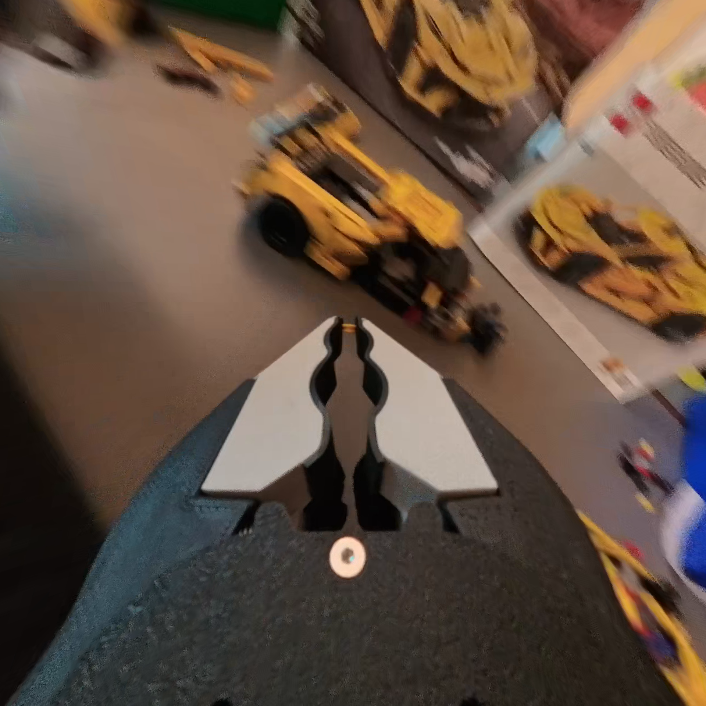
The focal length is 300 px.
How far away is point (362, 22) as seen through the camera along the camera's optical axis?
0.399 metres

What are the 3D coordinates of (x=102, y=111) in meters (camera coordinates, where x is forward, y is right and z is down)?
(0.241, -0.204, -0.196)

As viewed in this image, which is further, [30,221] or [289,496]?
[30,221]

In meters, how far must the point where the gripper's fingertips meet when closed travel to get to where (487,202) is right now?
0.430

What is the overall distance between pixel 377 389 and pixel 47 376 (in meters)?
0.168

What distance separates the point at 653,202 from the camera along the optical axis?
27.7cm

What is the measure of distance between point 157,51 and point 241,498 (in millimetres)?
457

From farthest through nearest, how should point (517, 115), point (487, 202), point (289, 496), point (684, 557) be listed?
point (487, 202) → point (517, 115) → point (684, 557) → point (289, 496)

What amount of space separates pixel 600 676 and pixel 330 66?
2.071ft

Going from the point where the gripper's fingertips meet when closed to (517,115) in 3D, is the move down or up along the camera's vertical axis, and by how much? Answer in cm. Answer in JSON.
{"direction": "up", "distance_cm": 28.1}

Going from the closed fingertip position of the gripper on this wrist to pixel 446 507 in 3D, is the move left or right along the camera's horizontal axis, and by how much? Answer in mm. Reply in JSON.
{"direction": "right", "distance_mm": 20}

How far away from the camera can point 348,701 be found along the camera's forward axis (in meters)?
0.036

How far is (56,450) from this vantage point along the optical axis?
13.5 centimetres

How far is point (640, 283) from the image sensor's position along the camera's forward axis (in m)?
0.305

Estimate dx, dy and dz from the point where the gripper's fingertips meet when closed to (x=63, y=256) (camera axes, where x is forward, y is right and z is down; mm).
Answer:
(26, -173, -43)

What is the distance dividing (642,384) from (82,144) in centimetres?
56.7

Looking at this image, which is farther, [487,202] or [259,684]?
[487,202]

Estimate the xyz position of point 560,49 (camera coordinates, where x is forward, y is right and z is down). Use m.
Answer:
(0.322, 0.226, -0.330)

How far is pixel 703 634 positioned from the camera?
0.783 ft

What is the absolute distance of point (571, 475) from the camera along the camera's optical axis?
0.856 ft

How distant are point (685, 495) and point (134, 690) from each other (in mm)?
437

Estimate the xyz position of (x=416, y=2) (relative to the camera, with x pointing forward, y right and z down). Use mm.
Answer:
(361, 77, -427)

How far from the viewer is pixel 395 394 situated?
89mm

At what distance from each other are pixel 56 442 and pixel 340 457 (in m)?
0.142

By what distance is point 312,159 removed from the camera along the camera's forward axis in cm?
24.0

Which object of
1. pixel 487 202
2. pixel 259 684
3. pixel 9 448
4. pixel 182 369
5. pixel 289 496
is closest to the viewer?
pixel 259 684

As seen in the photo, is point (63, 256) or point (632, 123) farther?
point (632, 123)
